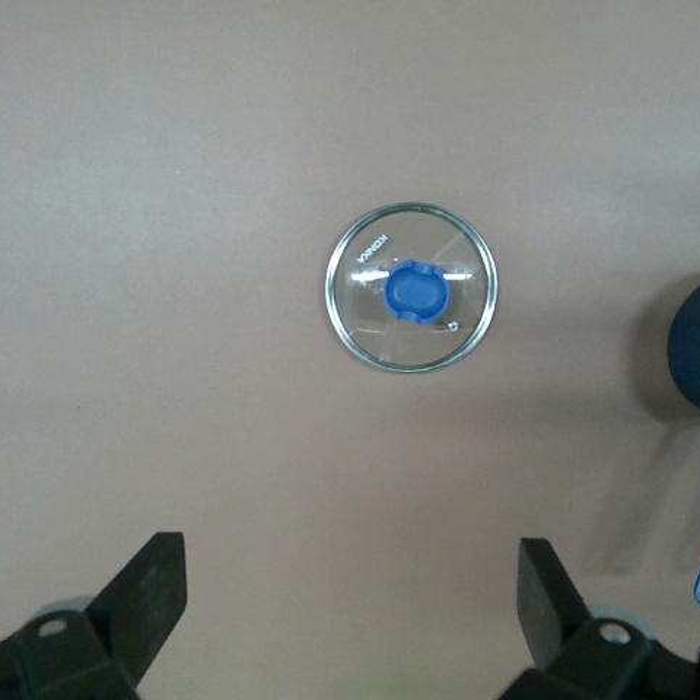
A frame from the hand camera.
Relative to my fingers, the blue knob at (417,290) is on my right.
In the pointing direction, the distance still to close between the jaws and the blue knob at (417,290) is 0.37 metres.
